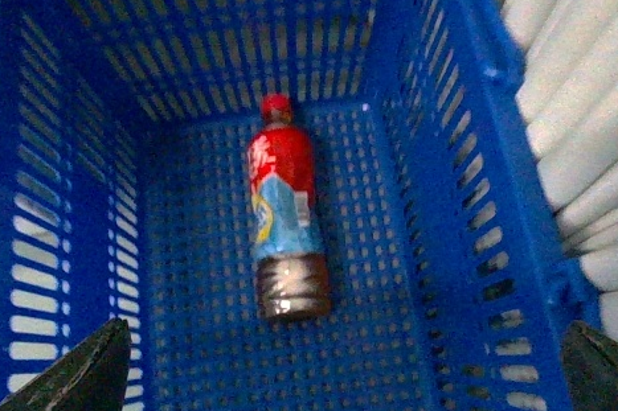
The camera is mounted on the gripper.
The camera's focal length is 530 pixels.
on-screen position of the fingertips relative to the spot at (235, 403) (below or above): Above.
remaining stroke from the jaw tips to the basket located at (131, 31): 37 centimetres.
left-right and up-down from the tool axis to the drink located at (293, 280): Left: 1 centimetre and down: 21 centimetres.
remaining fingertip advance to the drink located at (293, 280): 30 centimetres.
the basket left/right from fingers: Left: 14 centimetres.
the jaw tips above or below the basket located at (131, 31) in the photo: Below.
